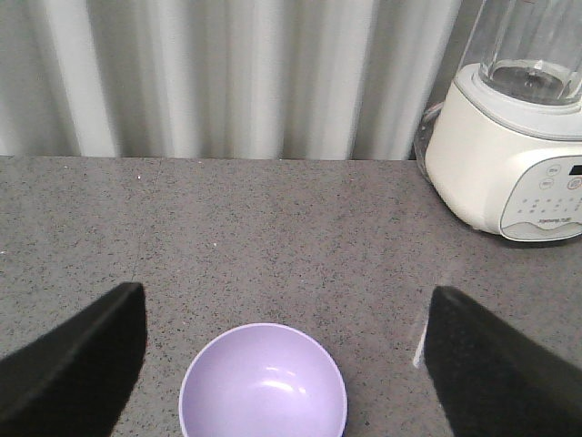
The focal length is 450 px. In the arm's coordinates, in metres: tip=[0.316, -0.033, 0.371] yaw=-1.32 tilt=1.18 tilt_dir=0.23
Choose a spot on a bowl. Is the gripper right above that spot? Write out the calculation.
Bowl: pixel (264, 380)
Spot straight below the gripper: below the picture
Offset right in the picture ≈ 0.000 m
Offset up in the picture ≈ 0.127 m
Picture right, in the arm's axes = (cos(yaw), sin(yaw)) = (cos(-1.32), sin(-1.32)) = (0.248, -0.969)
Picture up, in the arm's axes = (-sin(yaw), cos(yaw)) = (0.969, 0.248)
Move = offset right × picture right + offset up × picture up = 0.000 × (0.248, -0.969) + 0.127 × (0.969, 0.248) = (0.123, 0.031) m
Target = tip + move = (0.316, -0.033) + (0.123, 0.031) = (0.439, -0.002) m
Distance to move = √(0.123² + 0.031²) = 0.127 m
Lined up (within 0.02 m)? 0.127 ≥ 0.02, so no
